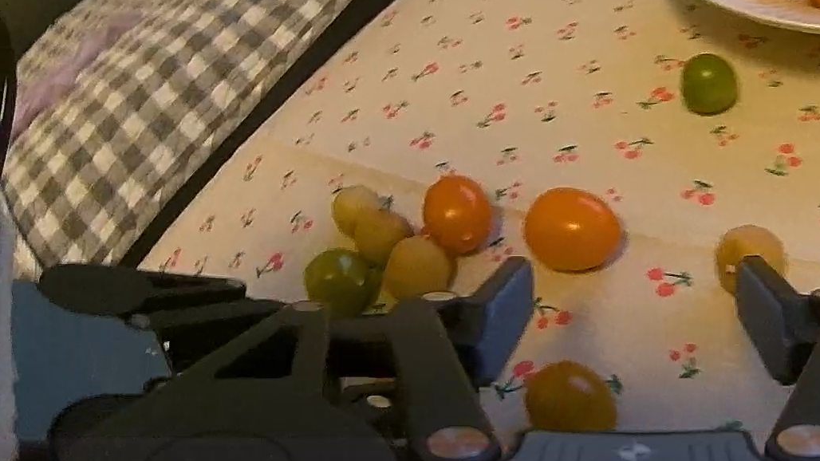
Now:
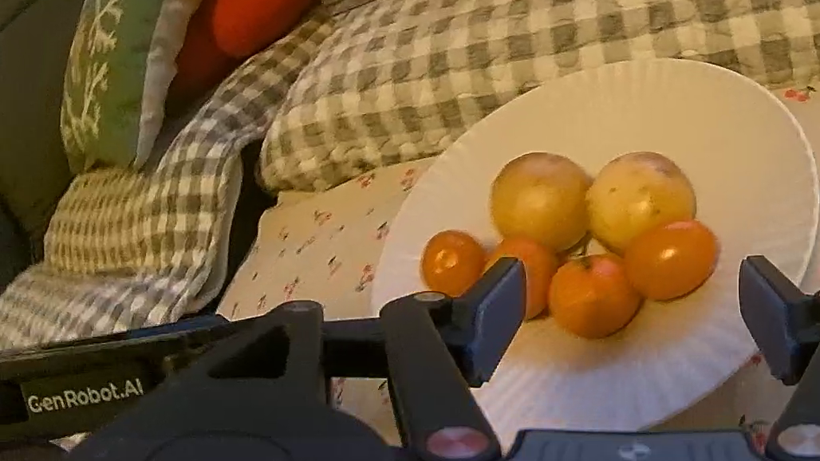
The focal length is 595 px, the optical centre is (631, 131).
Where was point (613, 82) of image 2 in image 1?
out of view
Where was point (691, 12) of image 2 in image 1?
out of view
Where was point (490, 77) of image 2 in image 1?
out of view
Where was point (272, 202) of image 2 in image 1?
out of view
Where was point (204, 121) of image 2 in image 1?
out of view
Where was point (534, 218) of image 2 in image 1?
out of view
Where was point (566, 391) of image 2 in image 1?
out of view
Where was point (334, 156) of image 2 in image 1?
out of view
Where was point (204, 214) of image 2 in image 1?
out of view
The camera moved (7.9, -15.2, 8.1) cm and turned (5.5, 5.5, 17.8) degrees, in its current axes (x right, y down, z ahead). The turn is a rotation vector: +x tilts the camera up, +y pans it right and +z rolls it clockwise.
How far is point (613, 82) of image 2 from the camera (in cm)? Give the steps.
Match in image 1: out of view, so can't triangulate
Depth ≈ 32.9 cm
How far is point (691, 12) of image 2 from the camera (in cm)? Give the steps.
Match in image 1: out of view, so can't triangulate
Depth ≈ 34.4 cm
